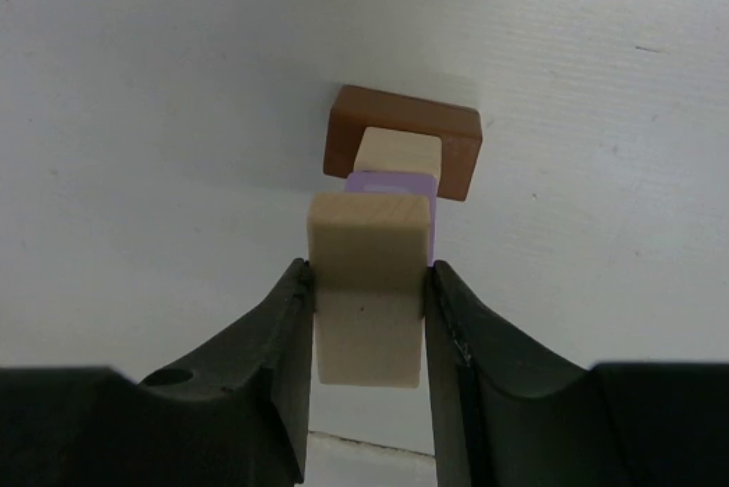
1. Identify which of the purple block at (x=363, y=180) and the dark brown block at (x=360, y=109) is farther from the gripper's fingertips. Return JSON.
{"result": "dark brown block"}
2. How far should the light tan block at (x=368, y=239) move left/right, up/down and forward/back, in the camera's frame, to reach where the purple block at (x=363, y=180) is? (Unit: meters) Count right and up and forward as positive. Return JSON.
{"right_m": -0.003, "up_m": 0.014, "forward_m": 0.048}
